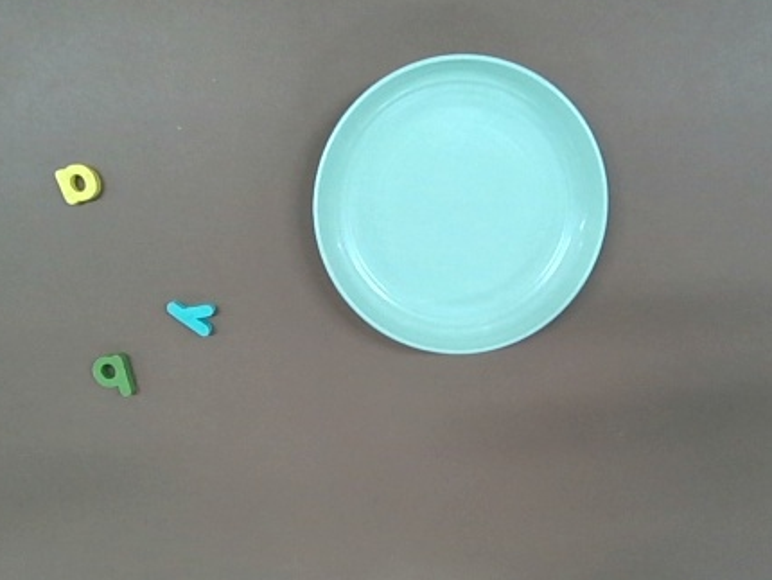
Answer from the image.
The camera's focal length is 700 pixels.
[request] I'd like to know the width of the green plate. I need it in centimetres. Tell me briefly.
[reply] Maybe 19.9 cm.
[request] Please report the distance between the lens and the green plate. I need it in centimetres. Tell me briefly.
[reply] Approximately 48.6 cm.
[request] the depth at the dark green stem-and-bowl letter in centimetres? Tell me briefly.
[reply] Maybe 51.1 cm.
